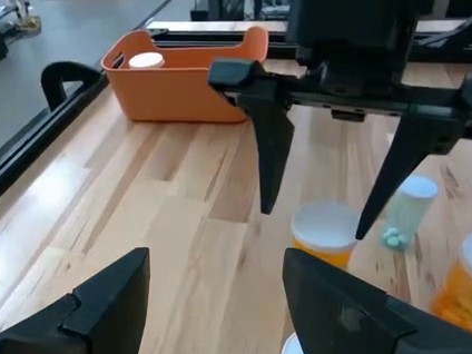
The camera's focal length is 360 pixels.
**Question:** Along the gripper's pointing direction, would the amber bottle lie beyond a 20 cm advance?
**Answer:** no

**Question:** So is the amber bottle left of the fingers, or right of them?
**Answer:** right

